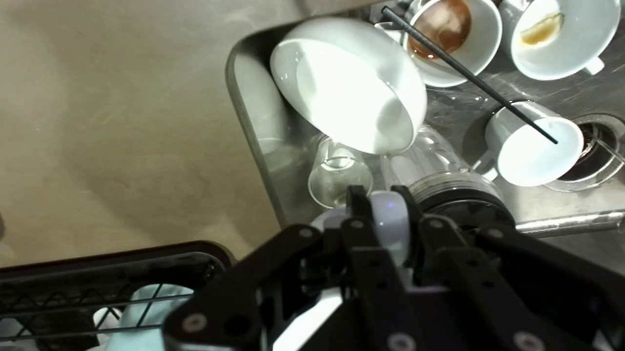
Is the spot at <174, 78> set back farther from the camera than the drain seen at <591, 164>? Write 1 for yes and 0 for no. 0
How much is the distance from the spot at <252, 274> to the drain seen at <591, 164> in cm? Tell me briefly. It comes to 56.5 centimetres.
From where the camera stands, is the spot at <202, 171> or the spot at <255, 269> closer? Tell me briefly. The spot at <255, 269> is nearer the lens.
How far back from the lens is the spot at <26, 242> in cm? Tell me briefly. Roughly 34.6 centimetres.
